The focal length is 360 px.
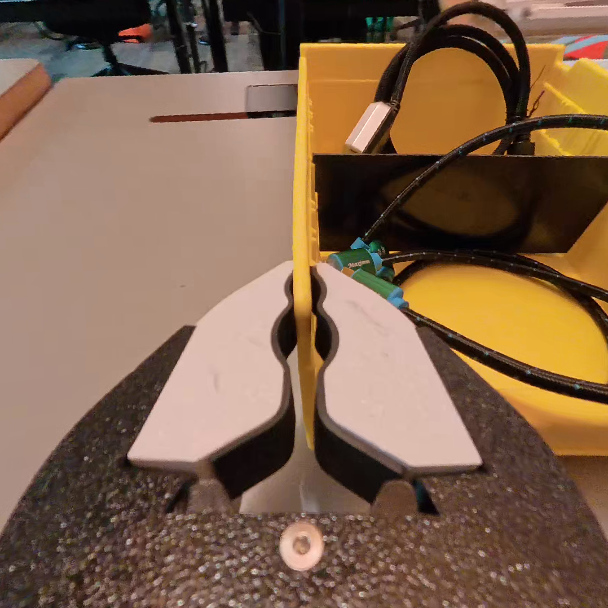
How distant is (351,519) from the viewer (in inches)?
2.06

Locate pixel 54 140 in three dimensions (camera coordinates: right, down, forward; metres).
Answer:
(-0.277, -0.182, 0.398)

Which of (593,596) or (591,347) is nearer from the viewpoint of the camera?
(593,596)

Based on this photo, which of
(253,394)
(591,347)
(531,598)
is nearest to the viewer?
(531,598)

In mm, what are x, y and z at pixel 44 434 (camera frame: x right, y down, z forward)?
(-132, 65, 185)

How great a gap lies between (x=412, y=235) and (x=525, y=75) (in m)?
0.142

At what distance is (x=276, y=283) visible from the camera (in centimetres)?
11.2

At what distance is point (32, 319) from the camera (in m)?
0.233

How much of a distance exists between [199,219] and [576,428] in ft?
0.918

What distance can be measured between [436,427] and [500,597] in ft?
0.091

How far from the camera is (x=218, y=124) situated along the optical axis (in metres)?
0.428

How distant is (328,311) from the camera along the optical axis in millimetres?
99

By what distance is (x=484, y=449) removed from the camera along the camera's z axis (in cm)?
6.6

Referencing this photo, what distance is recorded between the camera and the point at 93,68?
8.771 feet

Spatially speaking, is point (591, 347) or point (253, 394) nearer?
point (253, 394)

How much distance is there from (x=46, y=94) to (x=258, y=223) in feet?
1.483

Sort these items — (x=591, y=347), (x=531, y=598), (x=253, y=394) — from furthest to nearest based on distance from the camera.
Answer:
(x=591, y=347), (x=253, y=394), (x=531, y=598)

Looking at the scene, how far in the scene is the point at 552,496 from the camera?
0.059 m

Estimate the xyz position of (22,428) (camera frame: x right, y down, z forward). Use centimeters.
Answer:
(-14.4, 6.3, 18.6)

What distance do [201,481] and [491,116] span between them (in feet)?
1.206

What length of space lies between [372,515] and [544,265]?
24.8cm

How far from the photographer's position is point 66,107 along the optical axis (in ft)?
1.510
